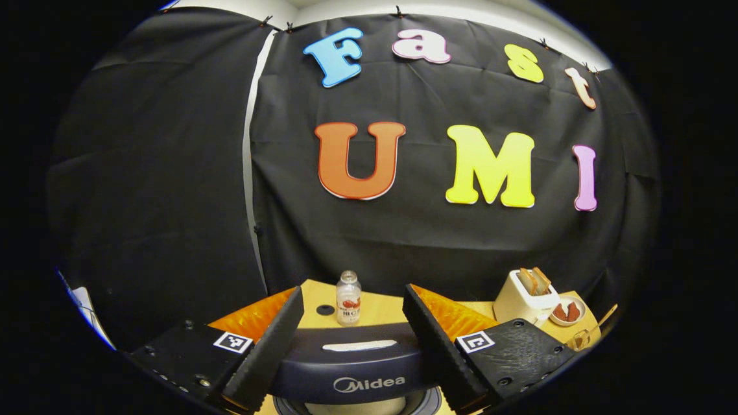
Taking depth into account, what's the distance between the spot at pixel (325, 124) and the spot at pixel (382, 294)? 28.6 in.
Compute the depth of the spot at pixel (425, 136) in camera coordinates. 23.9 in.
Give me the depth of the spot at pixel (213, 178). 23.4 in.
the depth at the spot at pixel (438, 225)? 25.3 in.
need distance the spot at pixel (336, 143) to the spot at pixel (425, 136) 11.6 in.
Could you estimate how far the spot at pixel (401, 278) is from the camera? 27.3 in.
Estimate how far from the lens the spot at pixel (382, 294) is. 28.1 in.
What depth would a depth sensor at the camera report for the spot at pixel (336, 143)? 26.2 in.
